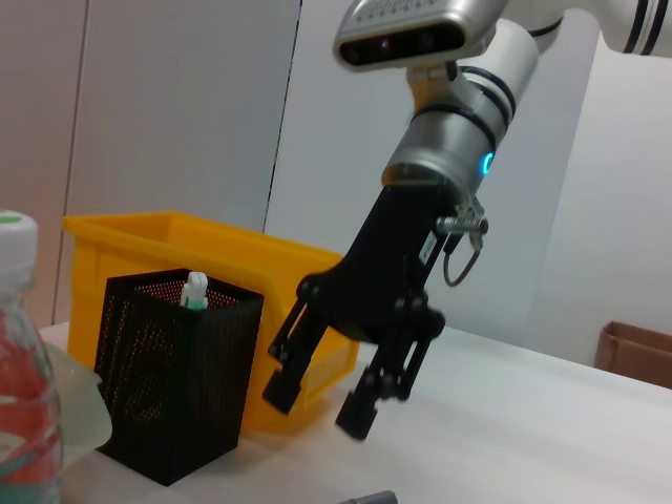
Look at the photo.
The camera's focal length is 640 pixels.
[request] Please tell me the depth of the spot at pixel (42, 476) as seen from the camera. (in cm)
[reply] 19.2 centimetres.
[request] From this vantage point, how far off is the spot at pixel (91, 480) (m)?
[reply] 0.375 metres.
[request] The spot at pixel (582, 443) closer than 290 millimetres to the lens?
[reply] Nope.
